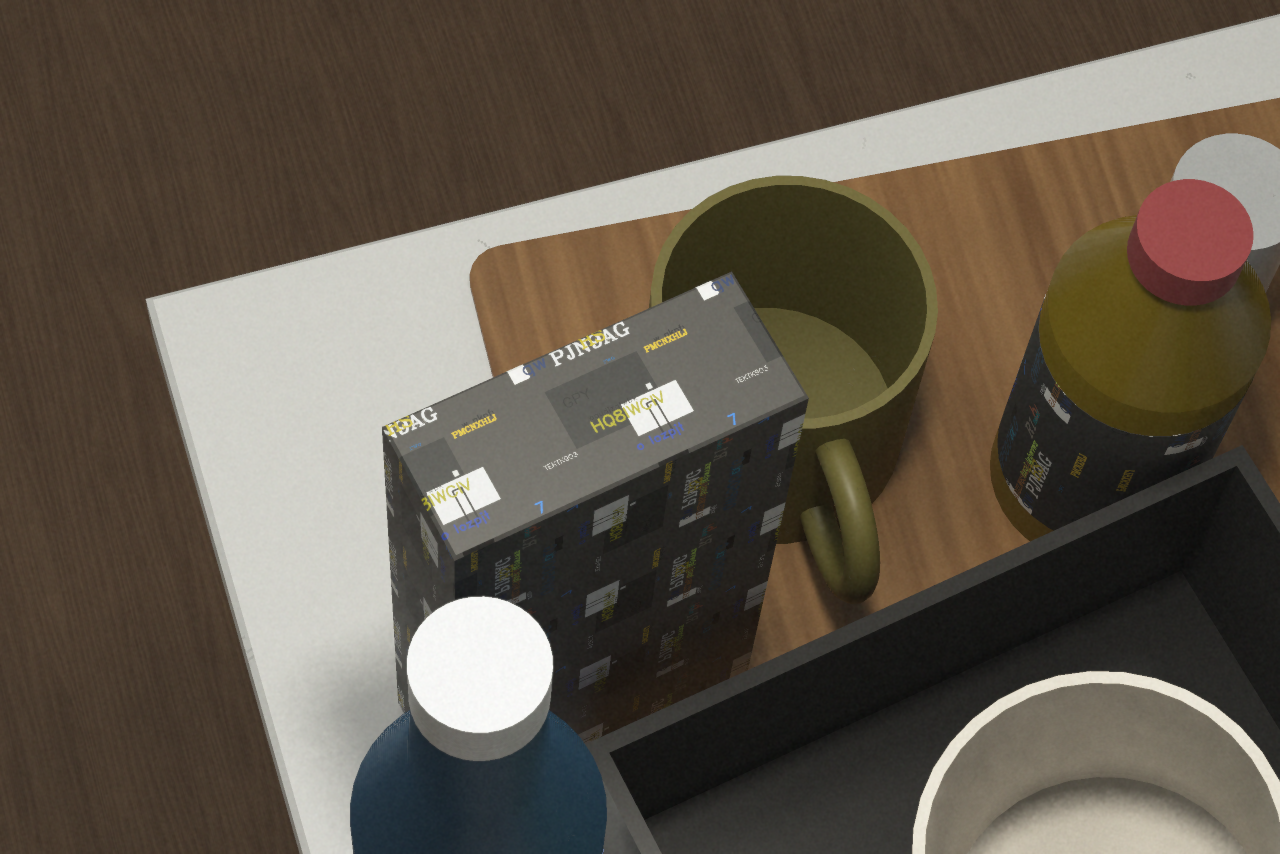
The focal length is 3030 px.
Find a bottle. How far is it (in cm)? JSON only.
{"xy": [1133, 358], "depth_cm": 79.3}
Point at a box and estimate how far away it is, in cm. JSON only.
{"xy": [607, 502], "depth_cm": 70.2}
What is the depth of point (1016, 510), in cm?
88.7
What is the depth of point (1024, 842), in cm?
80.1
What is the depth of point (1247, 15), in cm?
197.2
